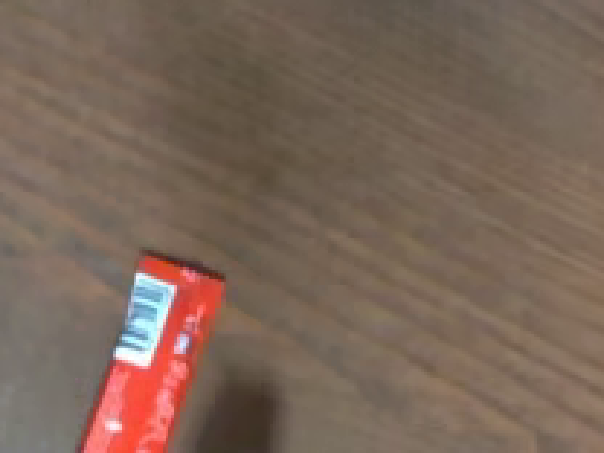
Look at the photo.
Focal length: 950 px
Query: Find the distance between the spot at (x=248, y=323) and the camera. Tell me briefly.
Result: Approximately 0.375 m.
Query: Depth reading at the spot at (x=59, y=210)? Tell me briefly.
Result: Looks like 0.366 m.
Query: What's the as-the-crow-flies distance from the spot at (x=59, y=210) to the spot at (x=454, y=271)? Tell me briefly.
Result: Straight line: 0.162 m.
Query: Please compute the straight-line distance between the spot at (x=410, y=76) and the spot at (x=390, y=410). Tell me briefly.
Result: approx 0.143 m
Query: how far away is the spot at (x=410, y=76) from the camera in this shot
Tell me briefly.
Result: Around 0.411 m.
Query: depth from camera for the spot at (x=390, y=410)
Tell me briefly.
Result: Depth: 0.382 m.
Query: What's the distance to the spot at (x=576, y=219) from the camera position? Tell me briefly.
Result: The camera is 0.418 m from the spot at (x=576, y=219).
